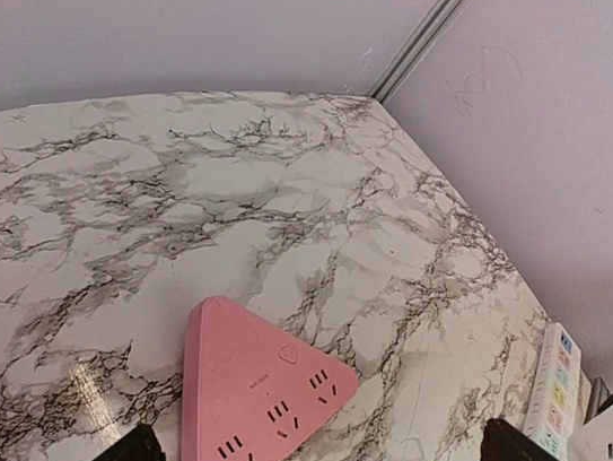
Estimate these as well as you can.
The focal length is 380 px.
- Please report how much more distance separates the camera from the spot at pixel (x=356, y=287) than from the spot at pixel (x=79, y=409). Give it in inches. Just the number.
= 7.3
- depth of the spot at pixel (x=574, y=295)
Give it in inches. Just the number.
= 22.3
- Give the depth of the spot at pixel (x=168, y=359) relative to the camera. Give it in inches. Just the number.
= 9.8
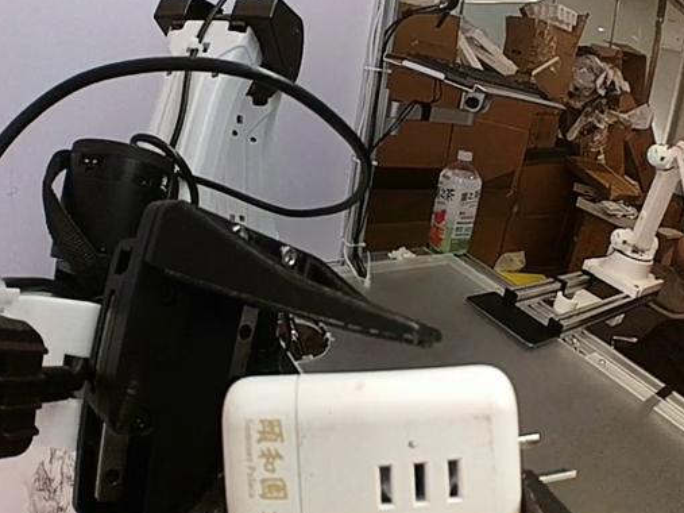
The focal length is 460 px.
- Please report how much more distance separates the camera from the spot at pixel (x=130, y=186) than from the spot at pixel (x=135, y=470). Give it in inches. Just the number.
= 2.3
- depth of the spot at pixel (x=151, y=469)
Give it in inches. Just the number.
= 5.1
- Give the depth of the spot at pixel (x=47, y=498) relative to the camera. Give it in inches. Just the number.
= 12.8
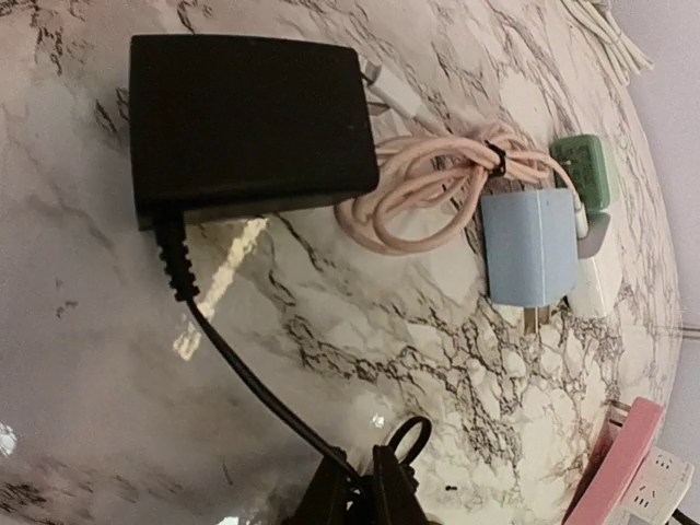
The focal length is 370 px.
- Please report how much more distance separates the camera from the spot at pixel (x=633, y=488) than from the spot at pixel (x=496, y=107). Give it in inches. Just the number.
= 3.9
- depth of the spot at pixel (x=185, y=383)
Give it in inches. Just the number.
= 3.1
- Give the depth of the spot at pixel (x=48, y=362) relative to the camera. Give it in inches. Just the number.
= 2.4
